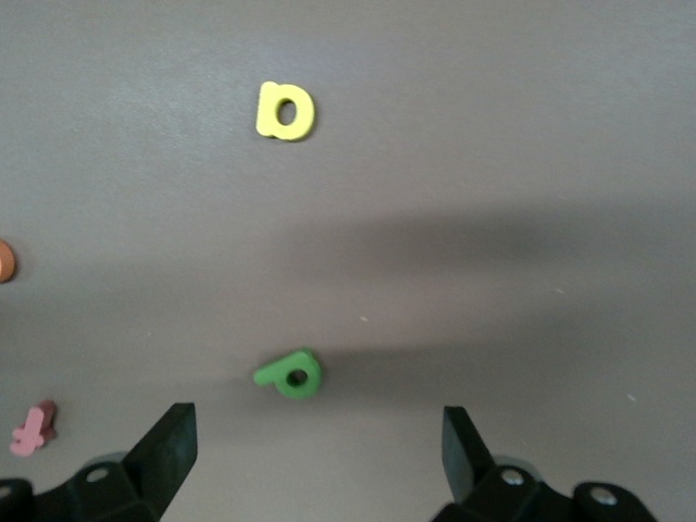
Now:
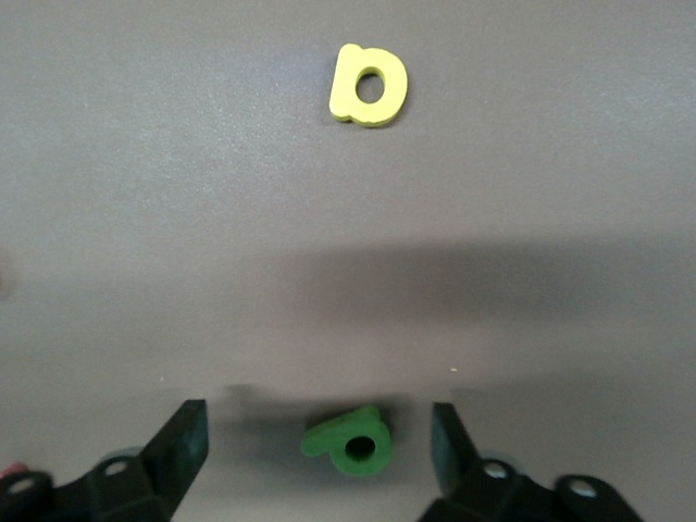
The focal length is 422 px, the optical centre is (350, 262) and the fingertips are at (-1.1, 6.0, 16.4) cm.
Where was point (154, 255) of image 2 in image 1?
[137, 241]
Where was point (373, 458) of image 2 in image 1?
[307, 385]
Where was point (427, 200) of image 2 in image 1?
[338, 194]
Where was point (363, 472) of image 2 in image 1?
[300, 395]
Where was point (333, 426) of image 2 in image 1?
[276, 362]
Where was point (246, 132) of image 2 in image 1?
[198, 147]
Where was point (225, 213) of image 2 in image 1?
[187, 208]
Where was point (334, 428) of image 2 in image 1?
[277, 364]
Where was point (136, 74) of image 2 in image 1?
[111, 105]
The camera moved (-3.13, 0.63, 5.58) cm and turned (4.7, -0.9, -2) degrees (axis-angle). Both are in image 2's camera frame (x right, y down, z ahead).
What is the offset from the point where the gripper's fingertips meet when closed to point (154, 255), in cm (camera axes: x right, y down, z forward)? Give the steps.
In image 1: (137, 241)
Lens distortion: small, but there's too little parallax to triangulate reliably
Estimated depth ≈ 16.2 cm
Right of the camera = (x − centre x) × depth / focal length = (154 − 350) × 16.2 / 422 = -7.5 cm
Down from the camera = (y − centre y) × depth / focal length = (255 − 262) × 16.2 / 422 = -0.3 cm
Offset = (right, down, depth) − fingertips = (-7.5, -0.3, 16.2) − (-1.1, 6.0, 16.4) = (-6.4, -6.3, -0.2) cm
Is that point where the fingertips would close? no
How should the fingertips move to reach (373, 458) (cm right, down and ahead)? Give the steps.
In image 1: (307, 385)
Lens distortion: small
With the camera's turn undone = (307, 385) rotated by (-4.7, 0.9, 2) degrees = (308, 422)
Parallax in x = 308 − 373 = -65 px
Pixels from centre = 308 − 350 = -42 px
Depth = (focal length × move right − pixels from centre × move ahead) / parallax = (422 × (-3.13) − (-42) × 5.58) / (-65) = (-1320.86 − (-234.36)) / (-65) = -1086.5 / (-65) = 16.7 cm
Right of the camera = (x − centre x) × depth / focal length = (373 − 350) × 16.7 / 422 = 0.9 cm
Down from the camera = (y − centre y) × depth / focal length = (458 − 262) × 16.7 / 422 = 7.8 cm
Offset = (right, down, depth) − fingertips = (0.9, 7.8, 16.7) − (-1.1, 6.0, 16.4) = (2.0, 1.8, 0.3) cm
Is that point where the fingertips would close? no
